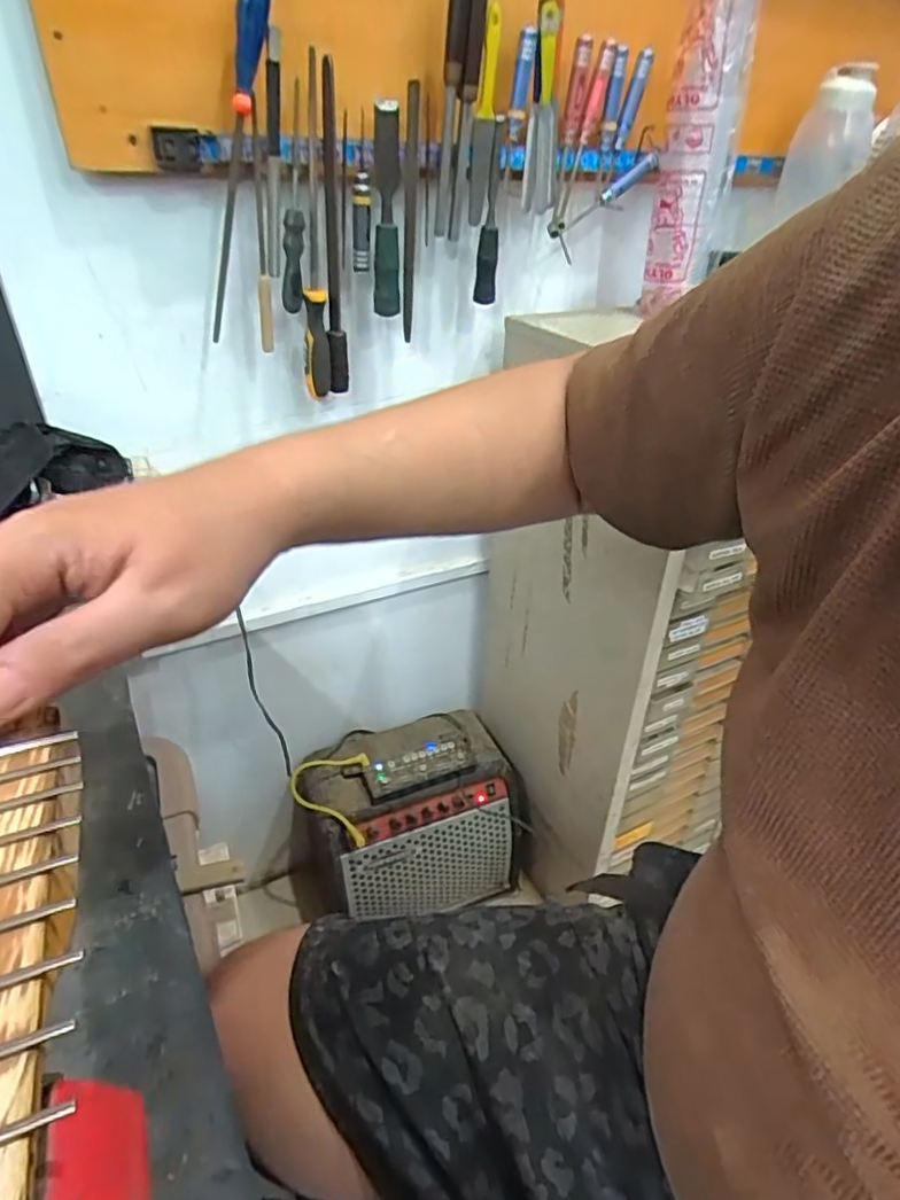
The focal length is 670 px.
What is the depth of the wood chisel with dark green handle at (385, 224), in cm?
68.1
